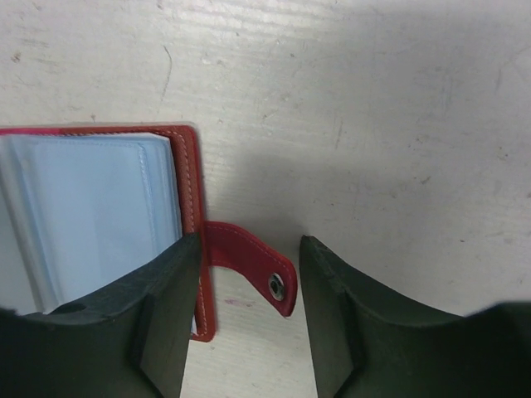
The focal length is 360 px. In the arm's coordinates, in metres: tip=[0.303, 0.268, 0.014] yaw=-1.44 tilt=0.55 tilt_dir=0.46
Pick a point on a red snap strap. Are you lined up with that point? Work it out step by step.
Red snap strap: at (256, 264)
Going straight down, the gripper lands at: (248, 242)
Error right in the image ≈ 0.006 m
Error up in the image ≈ -0.003 m
Image right, in the arm's axes = (cos(yaw), sin(yaw)) = (cos(-1.44), sin(-1.44)) = (0.130, -0.991)
Image up, in the arm's axes = (-sin(yaw), cos(yaw)) = (0.991, 0.130)
Move = error right · image right + error up · image up = 0.006 · (0.130, -0.991) + (-0.003) · (0.991, 0.130) = (-0.002, -0.006) m
Target = tip + move = (0.303, 0.268) + (-0.002, -0.006) = (0.301, 0.262) m
Length of the move = √((-0.002)² + (-0.006)²) = 0.006 m
Lined up (within 0.02 m)? 0.006 < 0.02, so yes
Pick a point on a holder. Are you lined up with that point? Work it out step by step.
Holder: at (191, 182)
Going straight down, the gripper lands at: (248, 242)
Error right in the image ≈ -0.024 m
Error up in the image ≈ 0.023 m
Image right, in the arm's axes = (cos(yaw), sin(yaw)) = (cos(-1.44), sin(-1.44)) = (0.130, -0.991)
Image up, in the arm's axes = (-sin(yaw), cos(yaw)) = (0.991, 0.130)
Move = error right · image right + error up · image up = -0.024 · (0.130, -0.991) + 0.023 · (0.991, 0.130) = (0.020, 0.027) m
Target = tip + move = (0.303, 0.268) + (0.020, 0.027) = (0.323, 0.295) m
Length of the move = √(0.020² + 0.027²) = 0.034 m
Lined up (within 0.02 m)? 0.034 ≥ 0.02, so no
